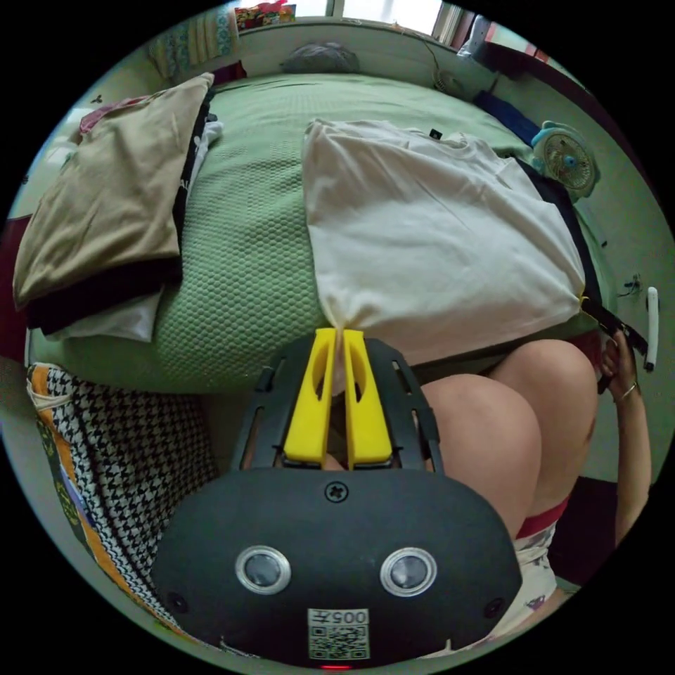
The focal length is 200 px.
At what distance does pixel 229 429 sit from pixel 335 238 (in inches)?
30.04

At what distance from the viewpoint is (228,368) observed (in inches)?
8.35

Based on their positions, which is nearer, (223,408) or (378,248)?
(378,248)

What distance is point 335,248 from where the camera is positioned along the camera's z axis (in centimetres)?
22.3

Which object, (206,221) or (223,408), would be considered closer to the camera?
(206,221)

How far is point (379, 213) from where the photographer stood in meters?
0.223

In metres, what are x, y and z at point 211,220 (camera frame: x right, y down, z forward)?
(-0.173, -0.163, 0.197)

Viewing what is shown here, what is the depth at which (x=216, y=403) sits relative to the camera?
2.141 feet

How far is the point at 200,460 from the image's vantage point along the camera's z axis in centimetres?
54.2

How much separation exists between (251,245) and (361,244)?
134 mm

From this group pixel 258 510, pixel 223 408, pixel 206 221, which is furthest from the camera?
pixel 223 408

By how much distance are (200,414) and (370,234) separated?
2.624 feet

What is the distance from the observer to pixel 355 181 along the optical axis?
0.211m

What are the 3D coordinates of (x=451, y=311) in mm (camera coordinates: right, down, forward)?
(129, -37, 211)

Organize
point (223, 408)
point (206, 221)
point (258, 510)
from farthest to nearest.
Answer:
point (223, 408) → point (206, 221) → point (258, 510)

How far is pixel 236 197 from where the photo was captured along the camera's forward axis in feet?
0.662

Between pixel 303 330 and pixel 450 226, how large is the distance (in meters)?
0.237

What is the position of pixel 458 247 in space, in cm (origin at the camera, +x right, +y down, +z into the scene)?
(15.1, -12.4, 21.0)

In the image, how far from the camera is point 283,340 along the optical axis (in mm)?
209

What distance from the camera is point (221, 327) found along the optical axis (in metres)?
0.197

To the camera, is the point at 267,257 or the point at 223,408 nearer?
the point at 267,257

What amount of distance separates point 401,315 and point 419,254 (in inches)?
3.13

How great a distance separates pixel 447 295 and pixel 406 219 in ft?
0.361
